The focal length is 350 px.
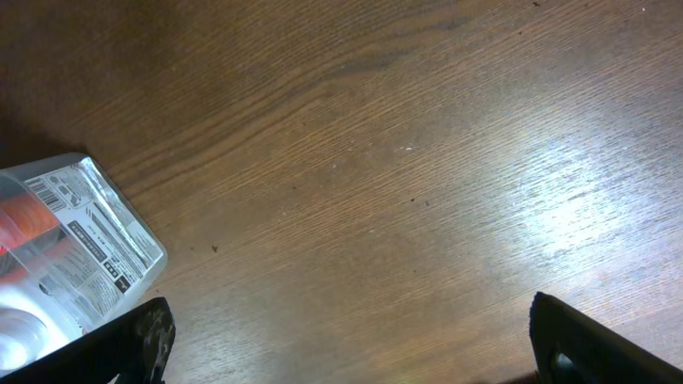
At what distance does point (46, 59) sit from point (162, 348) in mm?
257

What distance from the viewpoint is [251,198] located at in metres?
0.272

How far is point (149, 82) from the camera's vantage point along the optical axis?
244 millimetres

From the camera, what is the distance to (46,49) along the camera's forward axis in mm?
239

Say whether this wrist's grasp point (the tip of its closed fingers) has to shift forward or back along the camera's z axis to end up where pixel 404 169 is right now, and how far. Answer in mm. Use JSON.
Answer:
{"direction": "forward", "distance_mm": 164}

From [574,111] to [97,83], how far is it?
33.8cm

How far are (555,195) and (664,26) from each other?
12.4 cm

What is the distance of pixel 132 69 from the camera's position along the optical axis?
0.241 metres

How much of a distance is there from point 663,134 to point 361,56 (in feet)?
0.724

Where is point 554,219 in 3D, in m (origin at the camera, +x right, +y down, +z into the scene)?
(0.168, 0.022, 0.268)

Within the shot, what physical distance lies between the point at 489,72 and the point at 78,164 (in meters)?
0.294

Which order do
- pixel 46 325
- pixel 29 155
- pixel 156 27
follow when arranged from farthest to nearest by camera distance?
pixel 29 155 → pixel 156 27 → pixel 46 325

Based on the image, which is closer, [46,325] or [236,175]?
[46,325]

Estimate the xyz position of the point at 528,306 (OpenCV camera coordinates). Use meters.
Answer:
(0.164, 0.100, 0.297)

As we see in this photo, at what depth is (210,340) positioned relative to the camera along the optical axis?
324 millimetres

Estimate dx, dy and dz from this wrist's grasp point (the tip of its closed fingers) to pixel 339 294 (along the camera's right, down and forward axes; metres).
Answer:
(0.001, 0.056, 0.205)

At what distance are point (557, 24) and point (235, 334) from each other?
35.2 cm

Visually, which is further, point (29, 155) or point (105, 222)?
point (29, 155)

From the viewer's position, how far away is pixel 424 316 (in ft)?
0.998

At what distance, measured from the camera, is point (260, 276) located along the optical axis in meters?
0.297

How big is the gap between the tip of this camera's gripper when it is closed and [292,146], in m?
0.178

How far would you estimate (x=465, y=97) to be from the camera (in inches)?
9.43

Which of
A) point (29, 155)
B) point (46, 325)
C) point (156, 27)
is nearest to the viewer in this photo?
point (46, 325)

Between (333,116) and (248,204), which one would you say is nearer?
(333,116)

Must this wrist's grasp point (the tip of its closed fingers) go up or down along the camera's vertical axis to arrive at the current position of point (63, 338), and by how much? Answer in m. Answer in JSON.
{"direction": "down", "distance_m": 0.052}

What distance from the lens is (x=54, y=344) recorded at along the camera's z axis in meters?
0.199

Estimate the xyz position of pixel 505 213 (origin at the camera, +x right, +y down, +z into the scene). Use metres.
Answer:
(0.130, 0.018, 0.268)
